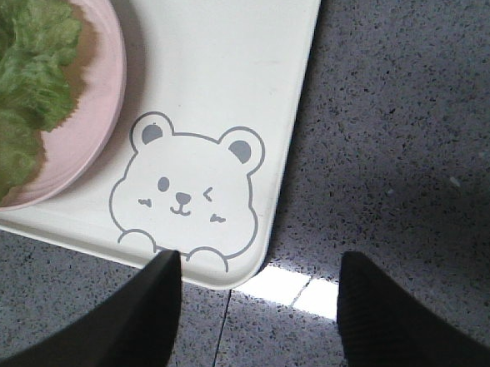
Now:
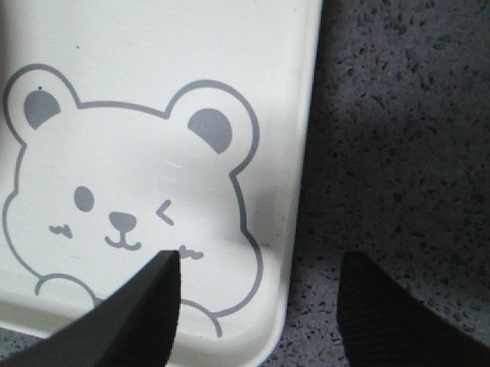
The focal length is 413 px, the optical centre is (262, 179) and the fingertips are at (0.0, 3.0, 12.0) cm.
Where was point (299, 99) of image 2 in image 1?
[285, 139]
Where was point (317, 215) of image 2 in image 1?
[290, 201]
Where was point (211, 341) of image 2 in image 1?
[221, 274]
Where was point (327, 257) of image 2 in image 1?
[293, 226]
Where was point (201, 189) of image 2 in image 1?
[230, 182]
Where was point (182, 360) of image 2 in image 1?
[203, 280]
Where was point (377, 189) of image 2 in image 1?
[321, 189]
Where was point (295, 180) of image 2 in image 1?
[280, 180]
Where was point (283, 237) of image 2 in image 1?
[270, 211]
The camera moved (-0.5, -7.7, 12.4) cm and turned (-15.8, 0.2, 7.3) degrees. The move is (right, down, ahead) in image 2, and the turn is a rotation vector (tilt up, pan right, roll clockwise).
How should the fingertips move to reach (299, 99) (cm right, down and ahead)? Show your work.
Same point in image 1: (285, 139)
Lens distortion: small
Without the rotation = (285, 139) rotated by (15.8, -0.2, -7.3) degrees = (272, 15)
Disparity in y = 15 - 99 = -84 px
Pixels from centre = 15 - 179 = -164 px
Depth = (focal length · move down - pixels from centre · move ahead) / disparity = (413 · (-7.7) - (-164) · 12.4) / (-84) = (-3180.1 - (-2033.6)) / (-84) = -1146.5 / (-84) = 13.6 cm
Right of the camera = (x - centre x) · depth / focal length = (299 - 262) · 13.6 / 413 = 1.2 cm
Down from the camera = (y - centre y) · depth / focal length = (99 - 179) · 13.6 / 413 = -2.6 cm
Offset = (right, down, depth) - fingertips = (1.2, -2.6, 13.6) - (0.0, 3.0, 12.0) = (1.2, -5.6, 1.6) cm
Between the fingers? no
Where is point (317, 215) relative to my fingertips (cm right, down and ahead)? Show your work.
Same point in image 1: (290, 201)
Lens distortion: small
Without the rotation = (290, 201) rotated by (15.8, -0.2, -7.3) degrees = (284, 82)
Disparity in y = 82 - 215 = -133 px
Pixels from centre = 82 - 179 = -97 px
Depth = (focal length · move down - pixels from centre · move ahead) / disparity = (413 · (-7.7) - (-97) · 12.4) / (-133) = (-3180.1 - (-1202.8)) / (-133) = -1977.3 / (-133) = 14.9 cm
Right of the camera = (x - centre x) · depth / focal length = (317 - 262) · 14.9 / 413 = 2.0 cm
Down from the camera = (y - centre y) · depth / focal length = (215 - 179) · 14.9 / 413 = 1.3 cm
Offset = (right, down, depth) - fingertips = (2.0, 1.3, 14.9) - (0.0, 3.0, 12.0) = (2.0, -1.7, 2.9) cm
Between the fingers? no
